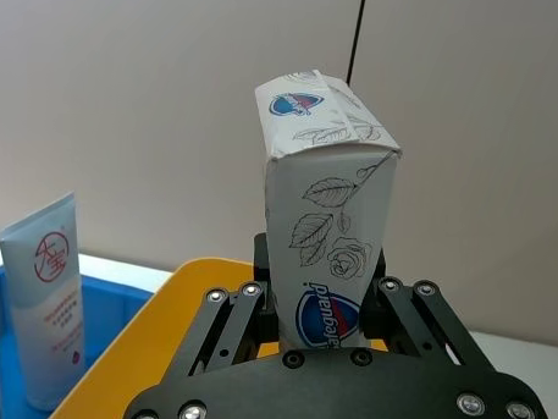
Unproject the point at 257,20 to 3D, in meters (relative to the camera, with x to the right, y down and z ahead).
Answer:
(-0.022, -0.193, 0.485)

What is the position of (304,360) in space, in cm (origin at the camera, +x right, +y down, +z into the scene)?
(0.7, 3.9, 12.3)

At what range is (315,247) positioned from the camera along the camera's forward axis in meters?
0.133

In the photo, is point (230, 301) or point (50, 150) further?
point (50, 150)

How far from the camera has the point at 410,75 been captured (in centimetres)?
48.0

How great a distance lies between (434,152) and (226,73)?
23.8cm

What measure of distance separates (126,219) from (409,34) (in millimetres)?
403

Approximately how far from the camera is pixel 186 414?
11.5cm

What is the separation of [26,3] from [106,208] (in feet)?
0.813

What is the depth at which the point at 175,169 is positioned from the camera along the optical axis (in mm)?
575

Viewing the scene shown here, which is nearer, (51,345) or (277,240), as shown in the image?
(277,240)

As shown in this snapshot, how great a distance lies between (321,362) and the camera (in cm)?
12.2

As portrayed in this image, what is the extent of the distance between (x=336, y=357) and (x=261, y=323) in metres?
0.035

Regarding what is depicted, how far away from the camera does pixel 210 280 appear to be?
43.7 cm

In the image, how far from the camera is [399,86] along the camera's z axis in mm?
486

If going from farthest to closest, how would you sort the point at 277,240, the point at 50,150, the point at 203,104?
the point at 50,150 > the point at 203,104 > the point at 277,240

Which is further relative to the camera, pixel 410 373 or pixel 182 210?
pixel 182 210

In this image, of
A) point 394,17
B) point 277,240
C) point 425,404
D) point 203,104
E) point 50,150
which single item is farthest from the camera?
point 50,150

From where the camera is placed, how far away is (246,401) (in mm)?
114

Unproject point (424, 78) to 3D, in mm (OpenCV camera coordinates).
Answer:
(148, -133, 479)

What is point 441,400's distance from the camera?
0.110m

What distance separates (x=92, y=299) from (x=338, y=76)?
0.331 metres

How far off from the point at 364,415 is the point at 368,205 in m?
0.050
